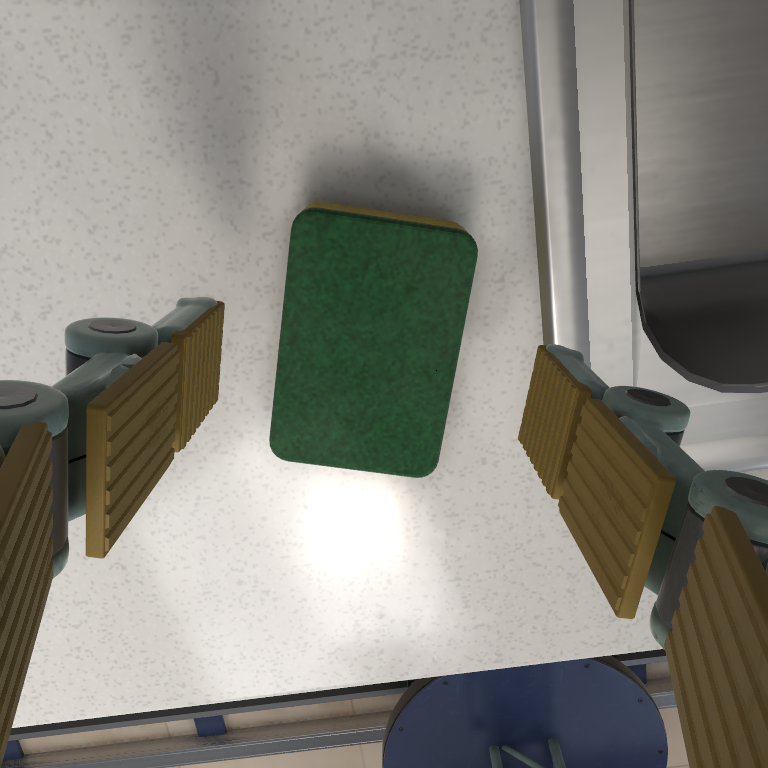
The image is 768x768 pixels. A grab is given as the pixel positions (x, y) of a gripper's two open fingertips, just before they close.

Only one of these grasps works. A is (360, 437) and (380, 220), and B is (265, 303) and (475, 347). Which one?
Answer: B

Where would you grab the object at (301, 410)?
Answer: [[257, 319], [479, 350]]

